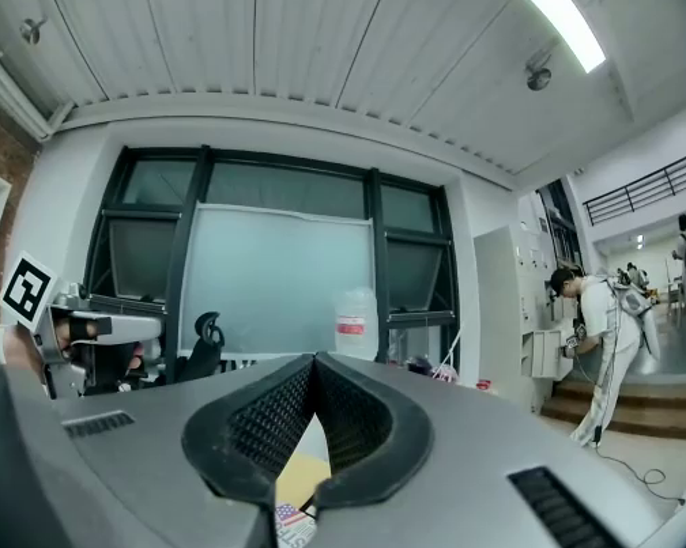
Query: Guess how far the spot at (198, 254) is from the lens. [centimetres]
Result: 143.2 centimetres
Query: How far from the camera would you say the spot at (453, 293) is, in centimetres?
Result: 209.2 centimetres
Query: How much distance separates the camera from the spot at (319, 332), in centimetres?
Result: 169.7 centimetres
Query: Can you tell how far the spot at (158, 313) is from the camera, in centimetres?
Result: 122.2 centimetres
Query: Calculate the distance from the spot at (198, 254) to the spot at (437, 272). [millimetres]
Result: 2389 millimetres
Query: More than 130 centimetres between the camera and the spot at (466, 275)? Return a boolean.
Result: true
